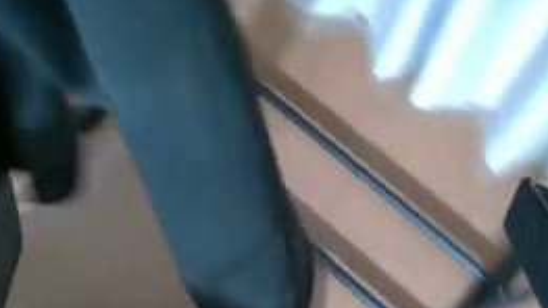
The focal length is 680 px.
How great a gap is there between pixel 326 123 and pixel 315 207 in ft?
0.53

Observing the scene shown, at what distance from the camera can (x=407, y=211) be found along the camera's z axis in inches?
47.68

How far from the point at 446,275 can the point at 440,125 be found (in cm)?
27.6

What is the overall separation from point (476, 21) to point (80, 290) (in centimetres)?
77.7

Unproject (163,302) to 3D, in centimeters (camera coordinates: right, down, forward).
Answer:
(-19.4, 26.2, 116.5)

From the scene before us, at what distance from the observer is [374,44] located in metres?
1.26

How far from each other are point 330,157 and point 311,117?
0.277ft

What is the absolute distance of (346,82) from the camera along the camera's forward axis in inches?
51.37

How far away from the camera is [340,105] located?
1290 mm

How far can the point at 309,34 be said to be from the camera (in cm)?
134.0

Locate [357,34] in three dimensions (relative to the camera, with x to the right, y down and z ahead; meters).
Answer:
(0.155, -0.223, 1.336)

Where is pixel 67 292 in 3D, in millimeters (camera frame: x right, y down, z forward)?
(-371, 248, 1174)

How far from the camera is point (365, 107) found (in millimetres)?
1287

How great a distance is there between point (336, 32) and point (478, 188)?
0.39 m

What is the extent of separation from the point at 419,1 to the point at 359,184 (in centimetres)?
34.6

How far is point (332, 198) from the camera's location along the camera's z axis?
1226 millimetres

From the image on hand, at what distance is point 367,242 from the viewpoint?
3.931 feet

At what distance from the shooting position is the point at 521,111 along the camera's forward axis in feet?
3.52
